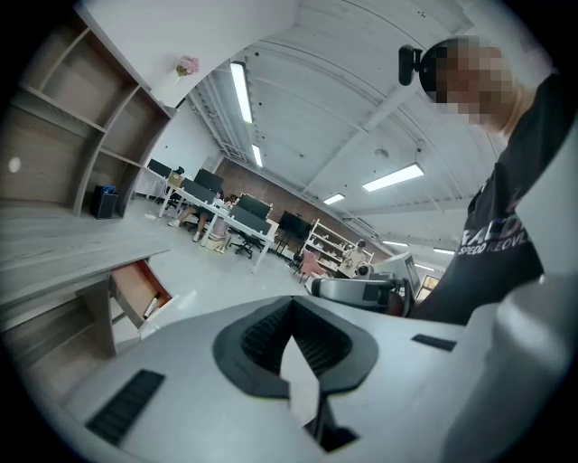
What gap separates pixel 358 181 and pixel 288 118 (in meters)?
1.964

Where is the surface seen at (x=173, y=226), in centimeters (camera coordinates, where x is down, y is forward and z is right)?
(-9.8, 215.3, -220.9)

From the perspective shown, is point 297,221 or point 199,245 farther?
point 297,221

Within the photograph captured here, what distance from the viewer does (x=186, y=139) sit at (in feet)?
8.799

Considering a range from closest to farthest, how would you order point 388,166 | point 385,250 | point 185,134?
point 388,166, point 185,134, point 385,250

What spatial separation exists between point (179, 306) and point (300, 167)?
3.812 meters

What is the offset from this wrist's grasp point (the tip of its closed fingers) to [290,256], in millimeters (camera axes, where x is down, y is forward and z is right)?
(805, 4577, 13)

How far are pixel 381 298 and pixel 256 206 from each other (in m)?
2.360

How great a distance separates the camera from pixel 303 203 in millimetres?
4626

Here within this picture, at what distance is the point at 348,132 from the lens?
5.705ft

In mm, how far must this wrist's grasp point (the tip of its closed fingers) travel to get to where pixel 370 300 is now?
94

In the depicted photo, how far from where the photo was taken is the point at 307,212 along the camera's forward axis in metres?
4.625

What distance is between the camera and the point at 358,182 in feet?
9.334

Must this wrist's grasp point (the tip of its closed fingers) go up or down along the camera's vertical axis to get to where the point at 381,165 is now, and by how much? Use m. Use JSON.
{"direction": "up", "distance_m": 1.206}

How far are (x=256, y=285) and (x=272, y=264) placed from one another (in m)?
1.479

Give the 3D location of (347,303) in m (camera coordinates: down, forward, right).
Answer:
(0.078, 0.132, 0.062)

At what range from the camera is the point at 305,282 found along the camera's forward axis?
3338 millimetres

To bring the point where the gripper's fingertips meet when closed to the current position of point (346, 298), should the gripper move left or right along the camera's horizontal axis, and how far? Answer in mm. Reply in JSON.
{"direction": "right", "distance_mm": 53}

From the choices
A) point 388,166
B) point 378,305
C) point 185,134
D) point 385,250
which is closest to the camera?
point 378,305

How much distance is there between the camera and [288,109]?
1.807m

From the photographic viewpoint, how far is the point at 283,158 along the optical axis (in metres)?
3.529

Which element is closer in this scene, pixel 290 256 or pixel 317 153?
pixel 317 153

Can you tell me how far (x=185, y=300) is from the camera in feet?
3.329

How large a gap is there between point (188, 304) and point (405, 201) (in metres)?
4.066

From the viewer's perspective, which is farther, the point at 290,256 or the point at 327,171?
the point at 290,256

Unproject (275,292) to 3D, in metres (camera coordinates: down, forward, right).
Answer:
(1.017, 2.163, -0.246)

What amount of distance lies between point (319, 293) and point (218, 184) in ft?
8.800
